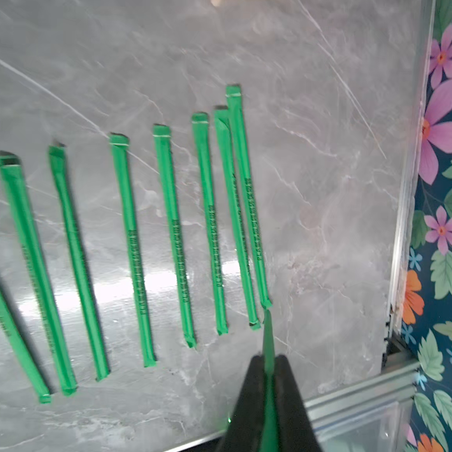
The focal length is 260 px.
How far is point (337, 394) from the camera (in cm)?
40.0
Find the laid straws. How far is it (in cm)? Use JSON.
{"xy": [135, 252], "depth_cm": 25.6}
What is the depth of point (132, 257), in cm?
25.7
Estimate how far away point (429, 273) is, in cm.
39.6
